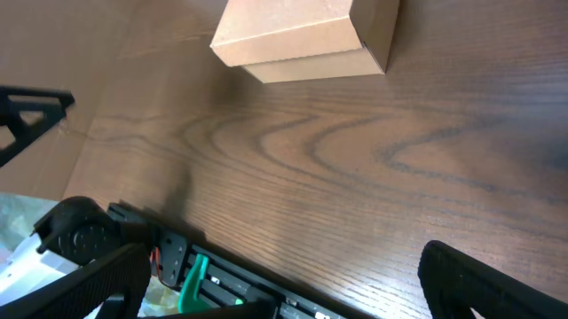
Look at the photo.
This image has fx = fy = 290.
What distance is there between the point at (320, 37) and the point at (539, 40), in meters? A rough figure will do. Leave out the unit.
0.19
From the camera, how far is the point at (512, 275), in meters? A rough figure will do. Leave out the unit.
0.22
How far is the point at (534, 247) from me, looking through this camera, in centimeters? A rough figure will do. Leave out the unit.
22
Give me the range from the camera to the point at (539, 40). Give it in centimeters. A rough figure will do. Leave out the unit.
25
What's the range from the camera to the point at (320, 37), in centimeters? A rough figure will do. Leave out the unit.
28
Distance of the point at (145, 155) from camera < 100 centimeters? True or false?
true
